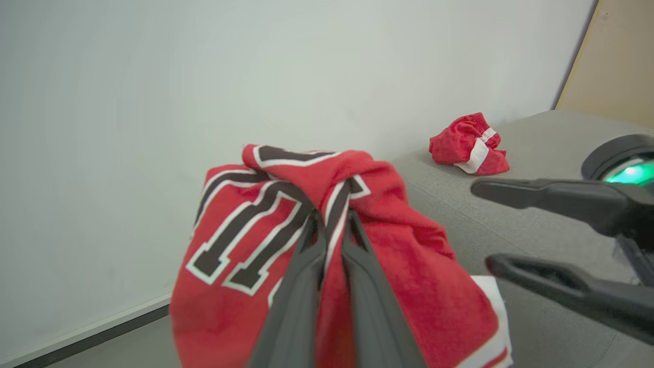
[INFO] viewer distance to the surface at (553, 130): 29 in
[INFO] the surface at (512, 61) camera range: 37 in
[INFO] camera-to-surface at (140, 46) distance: 16 in
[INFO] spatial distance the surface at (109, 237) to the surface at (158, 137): 9 in
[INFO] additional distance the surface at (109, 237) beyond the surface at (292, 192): 16 in
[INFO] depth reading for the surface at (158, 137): 19 in
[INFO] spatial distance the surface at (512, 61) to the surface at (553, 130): 16 in
